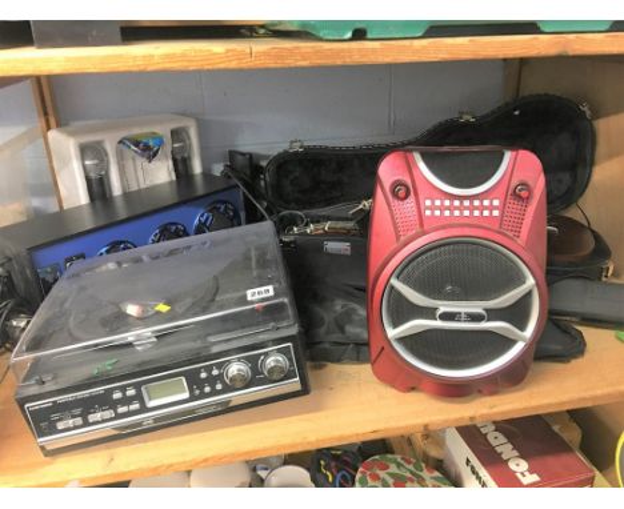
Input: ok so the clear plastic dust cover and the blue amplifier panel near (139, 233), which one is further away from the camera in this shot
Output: The blue amplifier panel
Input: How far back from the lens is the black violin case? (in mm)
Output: 1399 millimeters
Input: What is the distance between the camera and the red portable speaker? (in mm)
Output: 1011 millimeters
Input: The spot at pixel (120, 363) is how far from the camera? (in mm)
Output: 1013 millimeters
